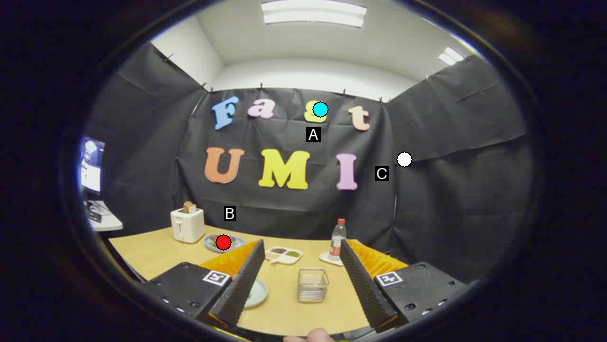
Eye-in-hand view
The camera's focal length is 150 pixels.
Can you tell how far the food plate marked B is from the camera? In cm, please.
Estimated at 57.4 cm.
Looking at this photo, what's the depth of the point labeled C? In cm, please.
100.6 cm from the camera.
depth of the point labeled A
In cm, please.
Maybe 119.4 cm.
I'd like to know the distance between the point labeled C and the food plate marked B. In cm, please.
Just about 132.9 cm.
